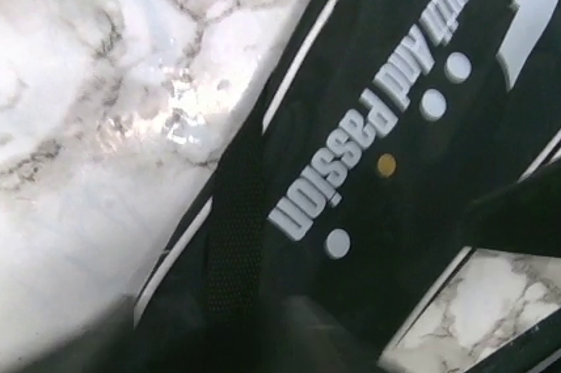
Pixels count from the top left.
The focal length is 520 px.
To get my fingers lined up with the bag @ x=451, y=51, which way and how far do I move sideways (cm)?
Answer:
right 10.1 cm
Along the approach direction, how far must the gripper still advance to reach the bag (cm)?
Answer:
about 12.6 cm
